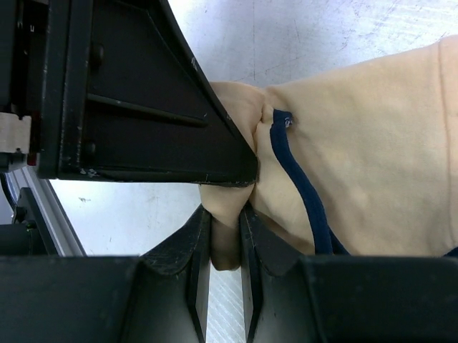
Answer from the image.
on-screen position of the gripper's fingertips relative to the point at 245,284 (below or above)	above
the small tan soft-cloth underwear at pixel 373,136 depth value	4.3 inches
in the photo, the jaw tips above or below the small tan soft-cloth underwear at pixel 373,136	below
